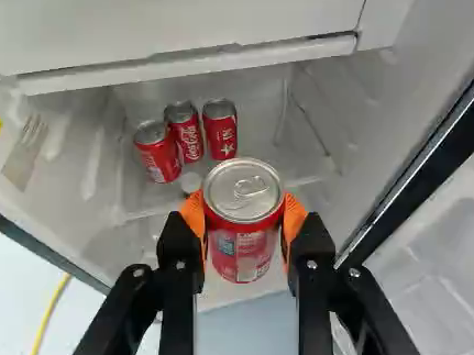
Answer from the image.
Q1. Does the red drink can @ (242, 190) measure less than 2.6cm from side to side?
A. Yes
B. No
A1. B

